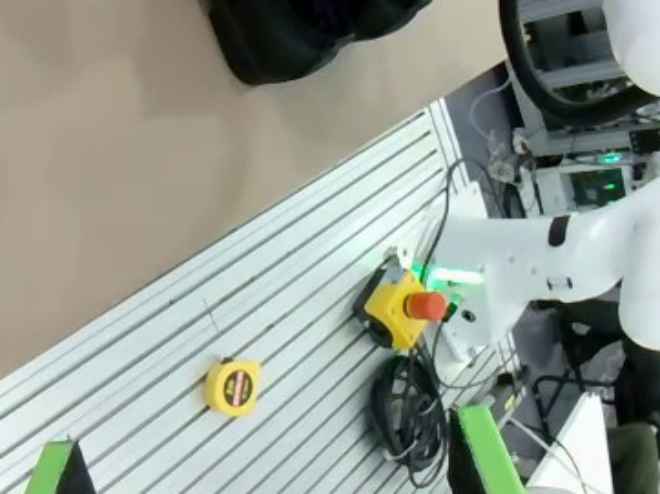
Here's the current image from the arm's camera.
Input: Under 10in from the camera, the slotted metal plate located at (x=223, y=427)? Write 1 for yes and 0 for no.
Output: 0
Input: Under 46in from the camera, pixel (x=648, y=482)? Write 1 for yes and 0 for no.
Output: 0
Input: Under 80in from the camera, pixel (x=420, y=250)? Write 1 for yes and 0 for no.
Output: 1
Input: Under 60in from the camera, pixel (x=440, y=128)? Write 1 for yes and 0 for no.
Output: 1
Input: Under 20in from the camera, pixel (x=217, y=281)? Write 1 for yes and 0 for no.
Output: 0
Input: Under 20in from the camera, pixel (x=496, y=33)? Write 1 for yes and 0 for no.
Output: 0
